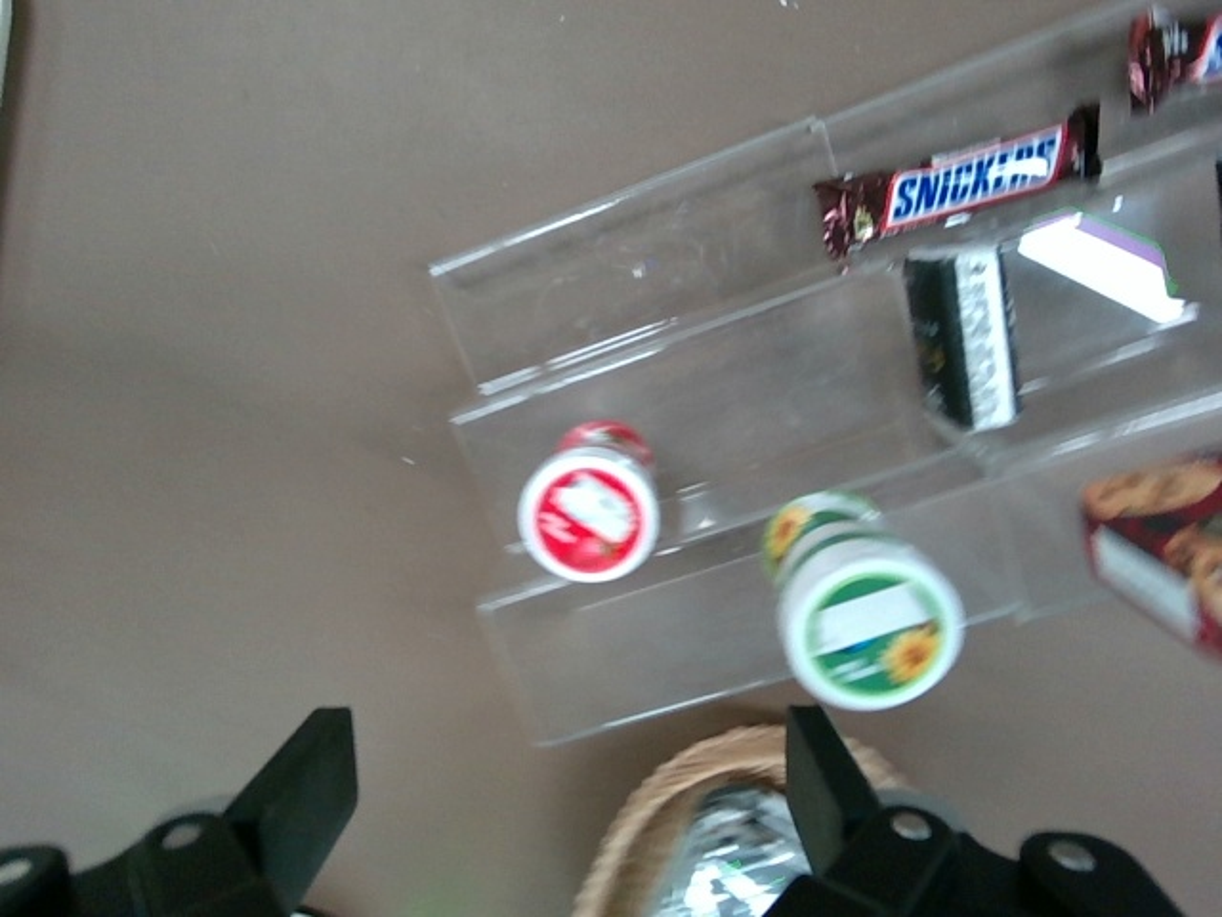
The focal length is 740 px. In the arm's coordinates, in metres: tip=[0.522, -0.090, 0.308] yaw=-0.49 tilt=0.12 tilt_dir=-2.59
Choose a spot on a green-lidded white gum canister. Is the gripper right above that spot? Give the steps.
Green-lidded white gum canister: pixel (867, 612)
Going straight down, the gripper lands at: (618, 509)
Error right in the image ≈ 0.084 m
Error up in the image ≈ -0.015 m
Image right, in the arm's axes = (cos(yaw), sin(yaw)) = (cos(-0.49), sin(-0.49)) = (0.882, -0.471)
Image up, in the arm's axes = (-sin(yaw), cos(yaw)) = (0.471, 0.882)
Move = error right × image right + error up × image up = 0.084 × (0.882, -0.471) + (-0.015) × (0.471, 0.882) = (0.067, -0.053) m
Goal = tip + move = (0.522, -0.090) + (0.067, -0.053) = (0.589, -0.143) m
Distance to move = √(0.067² + (-0.053)²) = 0.085 m
Lined up (within 0.02 m)? 0.085 ≥ 0.02, so no
